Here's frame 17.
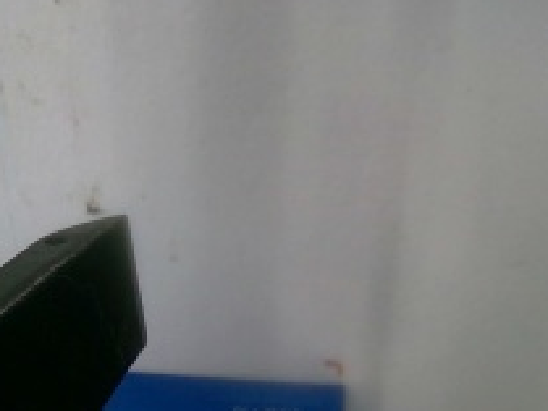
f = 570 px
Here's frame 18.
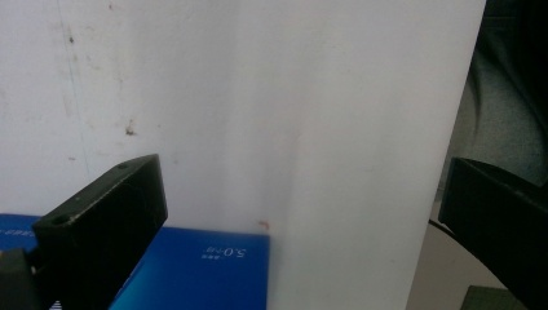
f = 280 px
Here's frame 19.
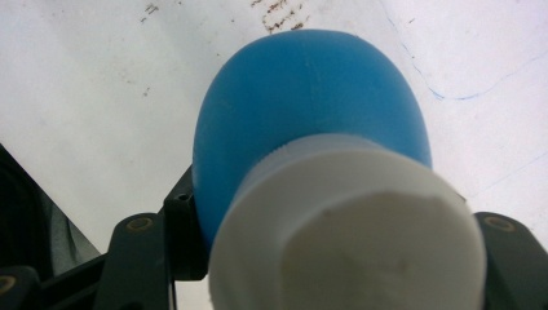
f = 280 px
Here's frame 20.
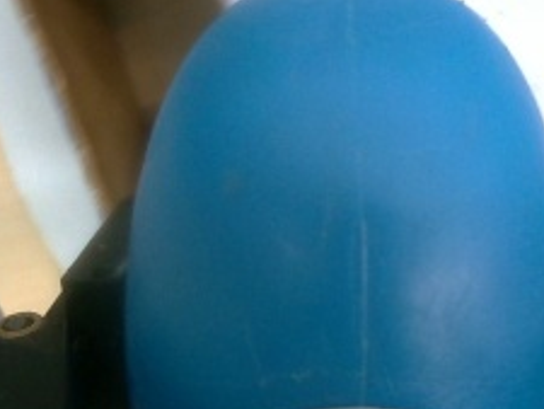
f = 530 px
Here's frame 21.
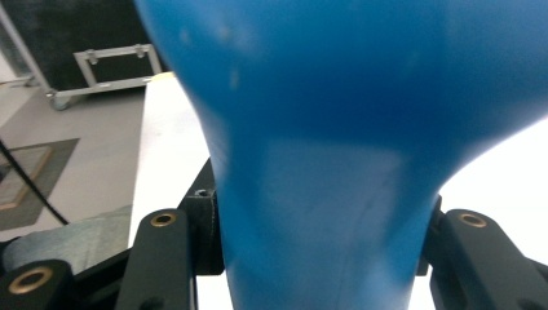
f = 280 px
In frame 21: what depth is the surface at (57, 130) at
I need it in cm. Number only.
180.9
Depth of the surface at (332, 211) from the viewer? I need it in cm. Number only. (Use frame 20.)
6.2
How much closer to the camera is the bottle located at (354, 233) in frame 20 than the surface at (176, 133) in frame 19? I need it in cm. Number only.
15.7
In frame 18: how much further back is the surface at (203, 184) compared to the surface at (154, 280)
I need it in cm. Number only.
4.4
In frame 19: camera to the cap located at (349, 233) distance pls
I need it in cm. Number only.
6.1
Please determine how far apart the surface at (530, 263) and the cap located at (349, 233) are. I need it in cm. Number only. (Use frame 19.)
4.7
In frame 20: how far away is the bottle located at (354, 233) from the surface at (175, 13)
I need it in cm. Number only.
38.3
